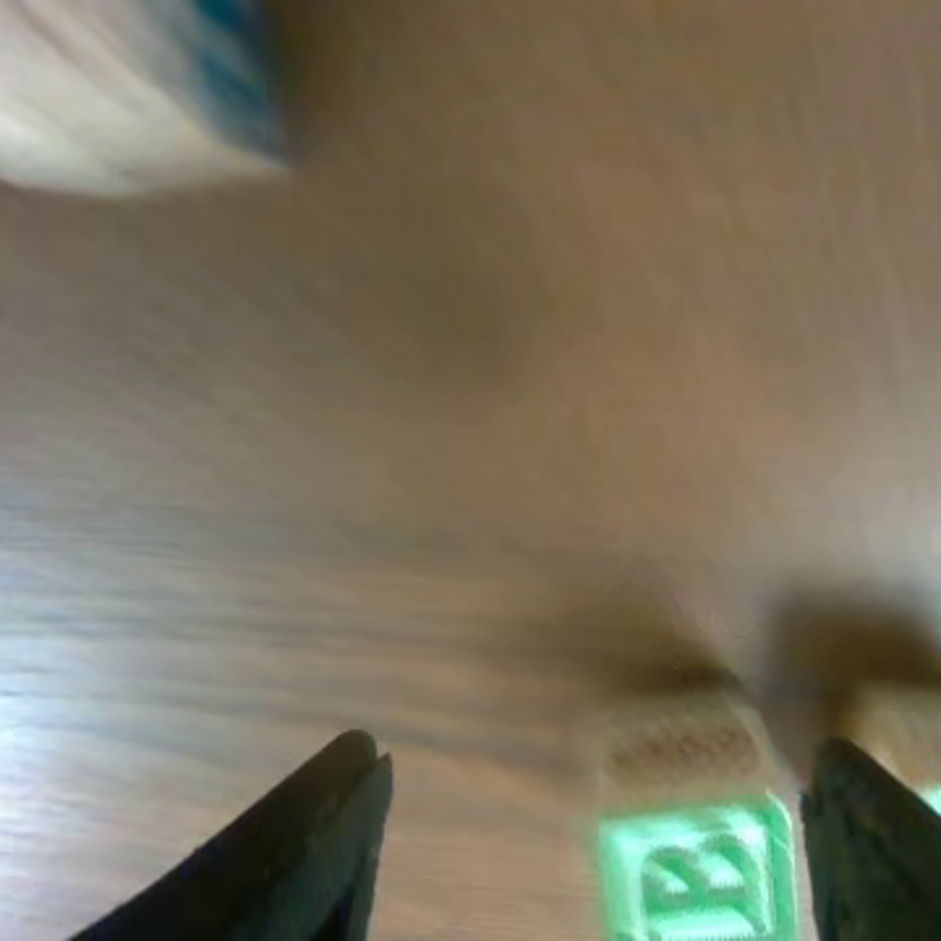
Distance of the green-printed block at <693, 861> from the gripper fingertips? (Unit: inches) roughly 2in
